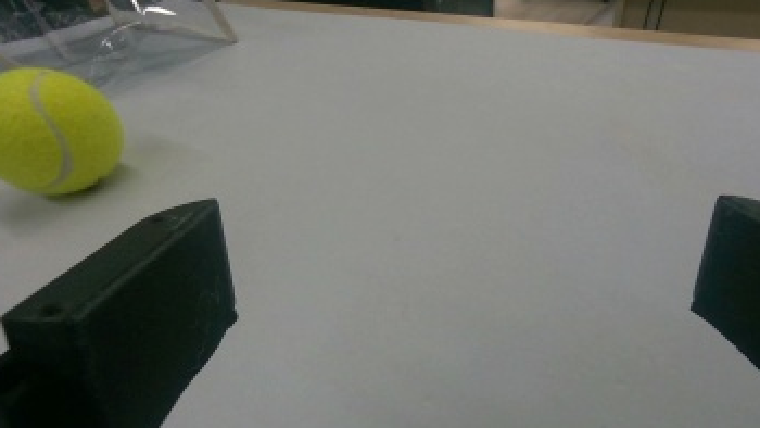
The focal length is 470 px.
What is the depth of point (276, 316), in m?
0.184
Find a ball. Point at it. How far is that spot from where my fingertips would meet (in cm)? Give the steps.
Where the fingertips would meet: pixel (466, 251), depth ≈ 11.2 cm
Ball: pixel (44, 129), depth ≈ 22.8 cm
Ahead = object depth - fingertip depth = 22.8 - 11.2 = 11.6 cm
Right of the fingertips ≈ -19.6 cm
Down from the fingertips ≈ -5.2 cm
Total distance = √(ahead² + right² + down²) = √(11.6² + (-19.6)² + (-5.2)²) = 23.4 cm
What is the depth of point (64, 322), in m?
0.053
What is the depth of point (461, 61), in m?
0.382
